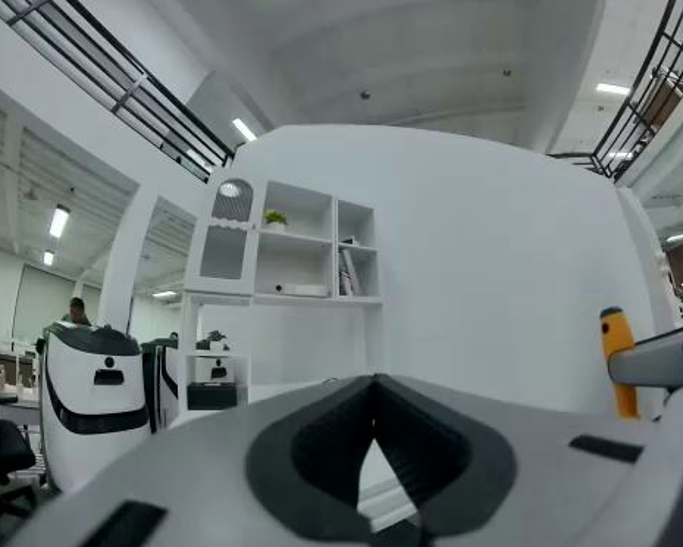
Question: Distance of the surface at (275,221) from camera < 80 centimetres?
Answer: no

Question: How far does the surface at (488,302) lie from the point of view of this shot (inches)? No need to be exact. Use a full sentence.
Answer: The surface at (488,302) appears at a camera distance of 46 inches.

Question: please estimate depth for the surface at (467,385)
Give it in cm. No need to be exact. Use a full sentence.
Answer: Relative to the camera, the surface at (467,385) sits at a depth of 108 centimetres.

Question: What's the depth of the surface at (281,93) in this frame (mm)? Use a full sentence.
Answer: The camera is separated from the surface at (281,93) by 3426 millimetres.

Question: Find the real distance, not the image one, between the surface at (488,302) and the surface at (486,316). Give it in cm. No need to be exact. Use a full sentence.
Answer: In the real scene, the surface at (488,302) and the surface at (486,316) are separated by 9 centimetres, point to point.

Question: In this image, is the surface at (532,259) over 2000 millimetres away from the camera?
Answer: no

